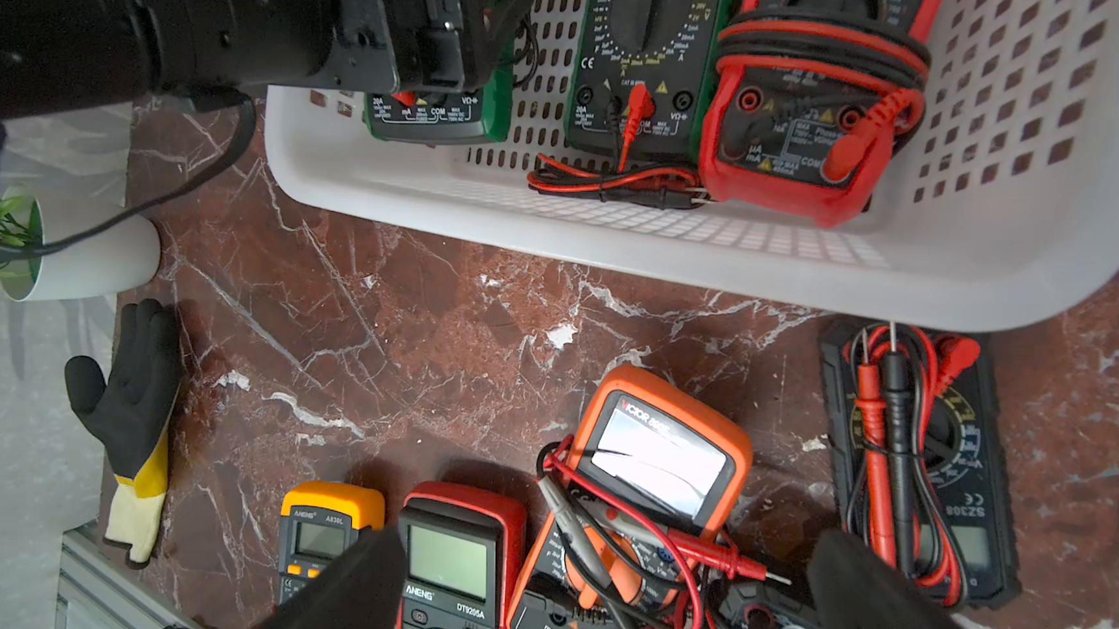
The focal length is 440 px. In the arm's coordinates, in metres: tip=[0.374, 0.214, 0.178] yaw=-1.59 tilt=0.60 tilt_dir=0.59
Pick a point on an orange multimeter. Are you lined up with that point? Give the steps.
Orange multimeter: pixel (659, 449)
Where the gripper would land if it went straight down: (699, 421)
Error right in the image ≈ -0.019 m
Error up in the image ≈ -0.015 m
Image right, in the arm's axes = (cos(yaw), sin(yaw)) = (cos(-1.59), sin(-1.59)) = (-0.019, -1.000)
Image up, in the arm's axes = (-sin(yaw), cos(yaw)) = (1.000, -0.019)
Move = error right × image right + error up × image up = -0.019 × (-0.019, -1.000) + (-0.015) × (1.000, -0.019) = (-0.015, 0.019) m
New position = tip + move = (0.374, 0.214) + (-0.015, 0.019) = (0.359, 0.233) m
Length of the move = √((-0.015)² + 0.019²) = 0.024 m
Lined up (within 0.02 m)? 0.024 ≥ 0.02, so no
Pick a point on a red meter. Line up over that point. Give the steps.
Red meter: pixel (461, 525)
Where the gripper would land if it went straight down: (699, 421)
Error right in the image ≈ -0.151 m
Error up in the image ≈ -0.079 m
Image right, in the arm's axes = (cos(yaw), sin(yaw)) = (cos(-1.59), sin(-1.59)) = (-0.019, -1.000)
Image up, in the arm's axes = (-sin(yaw), cos(yaw)) = (1.000, -0.019)
Move = error right × image right + error up × image up = -0.151 × (-0.019, -1.000) + (-0.079) × (1.000, -0.019) = (-0.076, 0.153) m
New position = tip + move = (0.374, 0.214) + (-0.076, 0.153) = (0.298, 0.367) m
Length of the move = √((-0.076)² + 0.153²) = 0.171 m
Lined up before moving (within 0.02 m)? 0.171 ≥ 0.02, so no
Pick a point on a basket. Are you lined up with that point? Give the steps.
Basket: pixel (1083, 17)
Where the gripper would land if it went straight down: (699, 421)
Error right in the image ≈ 0.121 m
Error up in the image ≈ 0.130 m
Image right, in the arm's axes = (cos(yaw), sin(yaw)) = (cos(-1.59), sin(-1.59)) = (-0.019, -1.000)
Image up, in the arm's axes = (-sin(yaw), cos(yaw)) = (1.000, -0.019)
Move = error right × image right + error up × image up = 0.121 × (-0.019, -1.000) + 0.130 × (1.000, -0.019) = (0.128, -0.123) m
New position = tip + move = (0.374, 0.214) + (0.128, -0.123) = (0.502, 0.091) m
Length of the move = √(0.128² + (-0.123)²) = 0.178 m
Lined up (within 0.02 m)? 0.178 ≥ 0.02, so no
